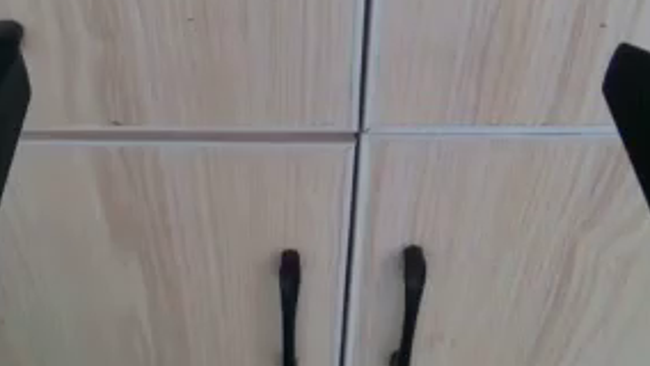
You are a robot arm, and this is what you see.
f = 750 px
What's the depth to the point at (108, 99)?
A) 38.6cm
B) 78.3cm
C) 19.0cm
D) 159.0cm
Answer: A
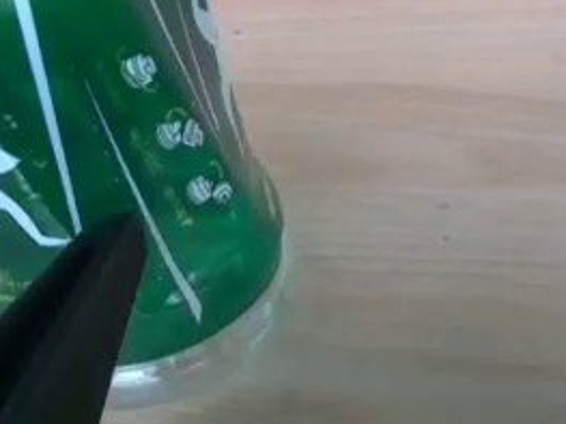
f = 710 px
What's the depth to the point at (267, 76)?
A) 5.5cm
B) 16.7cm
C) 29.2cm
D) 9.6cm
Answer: C
